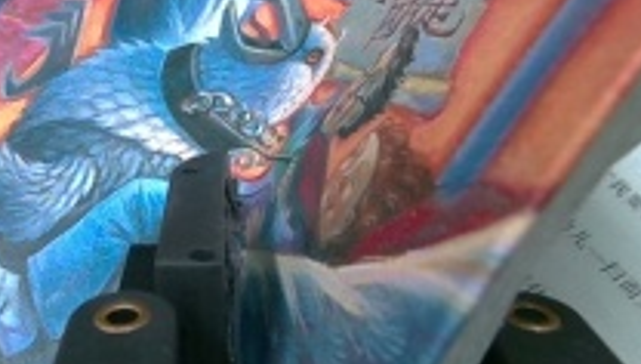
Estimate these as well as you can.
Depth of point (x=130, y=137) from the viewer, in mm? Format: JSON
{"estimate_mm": 114}

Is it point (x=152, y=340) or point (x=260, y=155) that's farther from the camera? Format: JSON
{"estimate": "point (x=260, y=155)"}

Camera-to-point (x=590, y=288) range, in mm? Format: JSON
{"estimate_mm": 190}

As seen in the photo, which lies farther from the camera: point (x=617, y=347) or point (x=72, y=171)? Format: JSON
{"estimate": "point (x=617, y=347)"}

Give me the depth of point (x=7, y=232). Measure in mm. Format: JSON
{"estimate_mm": 100}

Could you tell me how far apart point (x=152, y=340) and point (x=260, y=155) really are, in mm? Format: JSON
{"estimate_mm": 45}

